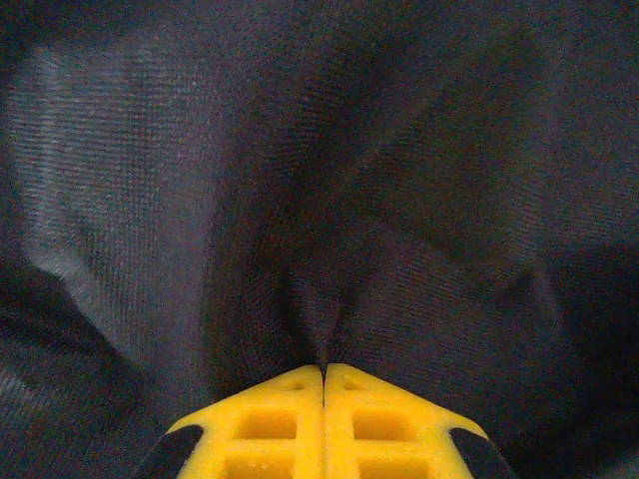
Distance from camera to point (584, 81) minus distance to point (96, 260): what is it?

0.025 m

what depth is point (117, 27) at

0.070 m

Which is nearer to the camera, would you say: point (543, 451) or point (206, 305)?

point (206, 305)

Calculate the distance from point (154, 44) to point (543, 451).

0.149 m

